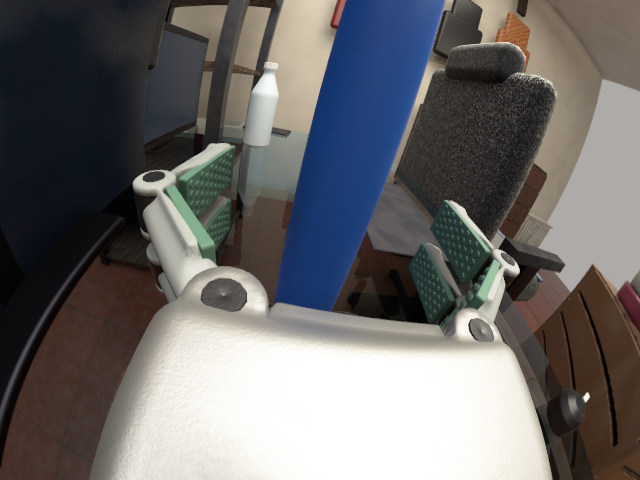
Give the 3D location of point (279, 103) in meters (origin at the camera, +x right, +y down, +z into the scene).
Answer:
(-0.292, -0.985, 1.540)

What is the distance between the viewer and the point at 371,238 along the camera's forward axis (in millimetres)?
331

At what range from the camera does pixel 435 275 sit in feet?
0.382

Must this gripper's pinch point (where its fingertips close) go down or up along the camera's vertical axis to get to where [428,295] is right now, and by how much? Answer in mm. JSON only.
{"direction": "down", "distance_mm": 44}

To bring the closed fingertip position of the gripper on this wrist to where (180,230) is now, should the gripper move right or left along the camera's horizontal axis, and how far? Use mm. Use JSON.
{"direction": "left", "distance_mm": 41}

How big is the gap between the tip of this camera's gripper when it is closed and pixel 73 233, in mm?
284

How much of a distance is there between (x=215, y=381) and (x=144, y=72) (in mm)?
419

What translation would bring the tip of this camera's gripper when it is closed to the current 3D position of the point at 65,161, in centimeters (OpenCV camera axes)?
(-27.9, -6.9, 1.6)

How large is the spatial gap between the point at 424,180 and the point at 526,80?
495 millimetres

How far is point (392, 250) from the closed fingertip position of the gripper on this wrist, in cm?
21.3

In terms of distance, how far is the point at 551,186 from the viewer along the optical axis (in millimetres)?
2025

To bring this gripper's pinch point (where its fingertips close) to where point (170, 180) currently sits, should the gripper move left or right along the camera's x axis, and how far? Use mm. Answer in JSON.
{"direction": "left", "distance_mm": 56}

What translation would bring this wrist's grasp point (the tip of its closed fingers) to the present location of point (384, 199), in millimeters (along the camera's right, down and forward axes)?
(121, -66, 340)

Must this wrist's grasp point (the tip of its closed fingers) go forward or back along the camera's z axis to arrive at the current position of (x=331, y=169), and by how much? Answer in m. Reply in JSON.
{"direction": "back", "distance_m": 0.029}

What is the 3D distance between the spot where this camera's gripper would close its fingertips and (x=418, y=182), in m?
0.801

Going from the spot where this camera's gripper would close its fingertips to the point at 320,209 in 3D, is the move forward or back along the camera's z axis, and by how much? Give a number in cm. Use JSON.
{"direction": "back", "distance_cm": 1.8}

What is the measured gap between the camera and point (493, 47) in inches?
15.28

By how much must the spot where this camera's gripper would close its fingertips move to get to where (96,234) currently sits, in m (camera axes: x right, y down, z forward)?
(-0.248, 0.009, 0.053)

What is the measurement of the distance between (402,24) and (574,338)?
25.40 inches

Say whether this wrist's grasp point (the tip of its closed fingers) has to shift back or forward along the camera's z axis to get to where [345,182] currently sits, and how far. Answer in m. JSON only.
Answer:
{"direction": "back", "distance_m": 0.027}
